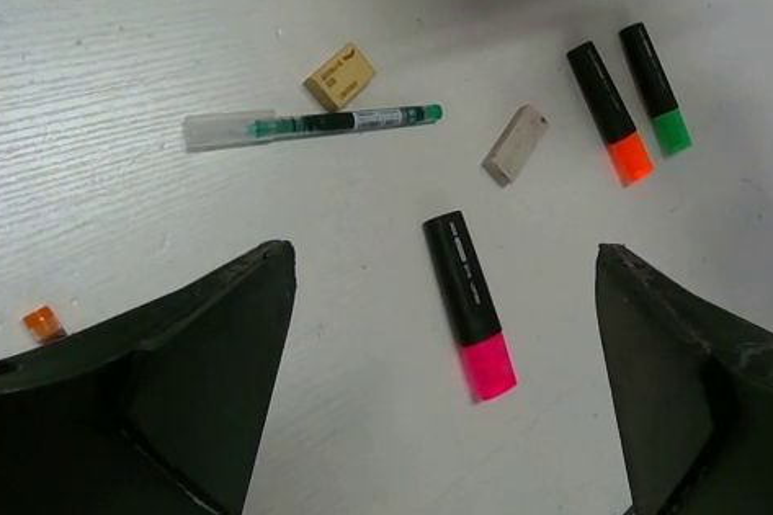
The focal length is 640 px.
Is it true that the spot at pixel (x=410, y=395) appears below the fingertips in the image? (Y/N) Y.
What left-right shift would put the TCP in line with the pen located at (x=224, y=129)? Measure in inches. Just about 4.2 in left.
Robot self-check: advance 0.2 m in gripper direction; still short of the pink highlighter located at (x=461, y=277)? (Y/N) N
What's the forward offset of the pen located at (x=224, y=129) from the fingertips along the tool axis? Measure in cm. About 12.7 cm, forward only.
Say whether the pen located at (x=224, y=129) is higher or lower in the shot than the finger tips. The pen located at (x=224, y=129) is higher in the shot.
